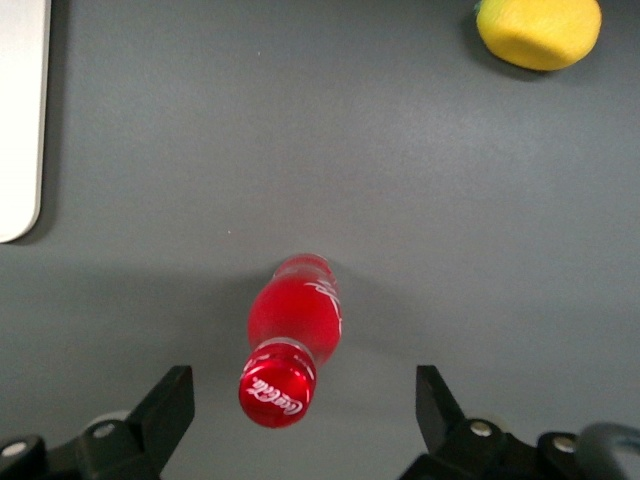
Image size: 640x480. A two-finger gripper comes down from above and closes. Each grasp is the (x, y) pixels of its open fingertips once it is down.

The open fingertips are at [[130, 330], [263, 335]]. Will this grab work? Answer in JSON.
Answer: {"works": false, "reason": "finger_hits_object"}

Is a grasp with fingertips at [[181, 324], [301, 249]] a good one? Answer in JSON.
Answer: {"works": false, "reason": "misses"}

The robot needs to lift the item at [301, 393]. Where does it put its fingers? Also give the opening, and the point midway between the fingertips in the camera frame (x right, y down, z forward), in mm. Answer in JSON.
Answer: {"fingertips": [[225, 346], [339, 369]], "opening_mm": 50, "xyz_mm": [-18, 50, 164]}

